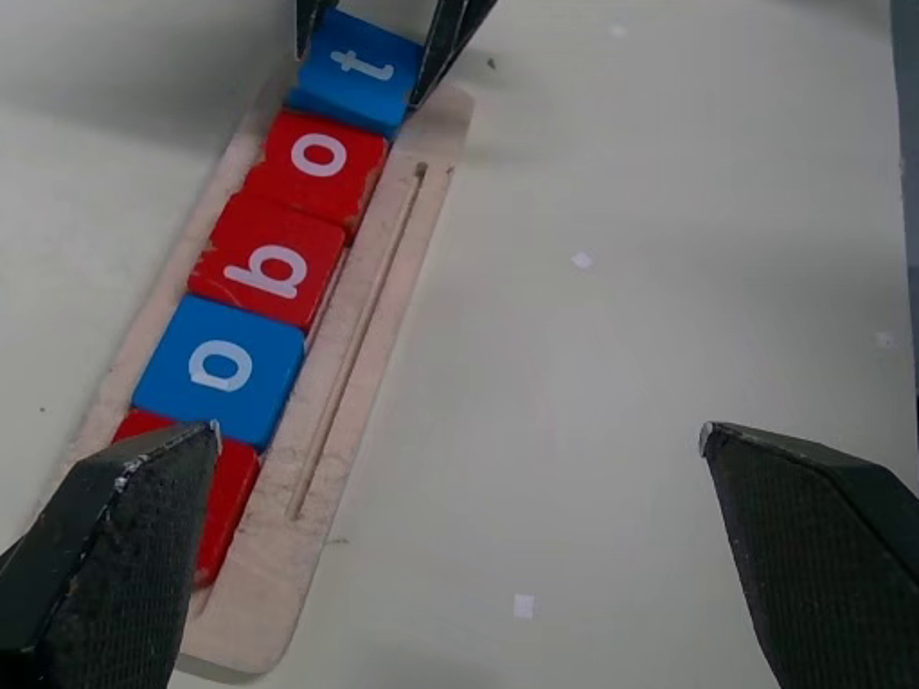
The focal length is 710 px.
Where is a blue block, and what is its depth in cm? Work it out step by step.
Location: (223, 364)
Endpoints: (159, 347), (288, 392)
Size in pixels = √((288 − 159)² + (392 − 347)²) = 137 px
Actual size ≈ 3.1 cm
Depth = focal length × actual size ÷ size in pixels = 710 × 3.1 ÷ 137 = 16.1 cm
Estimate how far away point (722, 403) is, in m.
0.178
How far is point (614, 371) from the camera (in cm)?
17.9
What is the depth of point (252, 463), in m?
0.153
